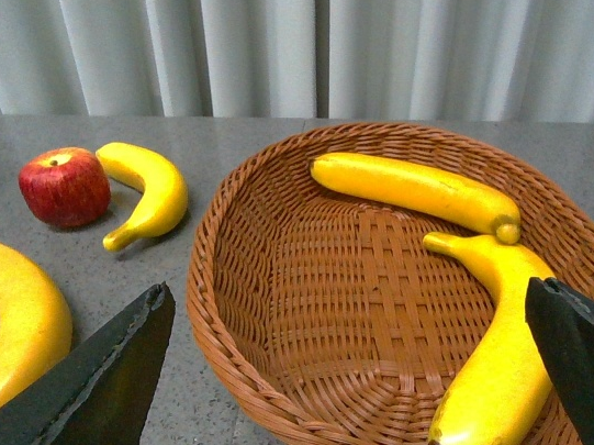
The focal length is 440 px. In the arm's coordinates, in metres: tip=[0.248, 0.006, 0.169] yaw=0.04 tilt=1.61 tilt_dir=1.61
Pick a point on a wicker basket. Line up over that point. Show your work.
Wicker basket: pixel (336, 327)
Spot straight below the gripper: below the image
Error right in the image ~ 0.010 m
Error up in the image ~ 0.128 m
Image right, in the arm's axes = (cos(yaw), sin(yaw)) = (cos(0.04), sin(0.04)) = (0.999, 0.040)
Image up, in the arm's axes = (-sin(yaw), cos(yaw)) = (-0.040, 0.999)
Move = error right * image right + error up * image up = 0.010 * (0.999, 0.040) + 0.128 * (-0.040, 0.999) = (0.005, 0.128) m
Goal = tip + move = (0.248, 0.006) + (0.005, 0.128) = (0.253, 0.134) m
Length of the move = sqrt(0.005**2 + 0.128**2) = 0.128 m
Lined up before the move (within 0.02 m)? 0.128 >= 0.02, so no
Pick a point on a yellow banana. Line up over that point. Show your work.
Yellow banana: pixel (33, 335)
Spot straight below the gripper: below the image
Error right in the image ~ -0.162 m
Error up in the image ~ 0.101 m
Image right, in the arm's axes = (cos(yaw), sin(yaw)) = (cos(0.04), sin(0.04)) = (0.999, 0.040)
Image up, in the arm's axes = (-sin(yaw), cos(yaw)) = (-0.040, 0.999)
Move = error right * image right + error up * image up = -0.162 * (0.999, 0.040) + 0.101 * (-0.040, 0.999) = (-0.166, 0.094) m
Goal = tip + move = (0.248, 0.006) + (-0.166, 0.094) = (0.082, 0.100) m
Length of the move = sqrt((-0.166)**2 + 0.094**2) = 0.191 m
Lined up before the move (within 0.02 m)? 0.191 >= 0.02, so no
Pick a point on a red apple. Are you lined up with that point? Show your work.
Red apple: pixel (65, 188)
Spot straight below the gripper: below the image
Error right in the image ~ -0.210 m
Error up in the image ~ 0.247 m
Image right, in the arm's axes = (cos(yaw), sin(yaw)) = (cos(0.04), sin(0.04)) = (0.999, 0.040)
Image up, in the arm's axes = (-sin(yaw), cos(yaw)) = (-0.040, 0.999)
Move = error right * image right + error up * image up = -0.210 * (0.999, 0.040) + 0.247 * (-0.040, 0.999) = (-0.220, 0.238) m
Goal = tip + move = (0.248, 0.006) + (-0.220, 0.238) = (0.028, 0.244) m
Length of the move = sqrt((-0.220)**2 + 0.238**2) = 0.324 m
Lined up (within 0.02 m)? 0.324 >= 0.02, so no
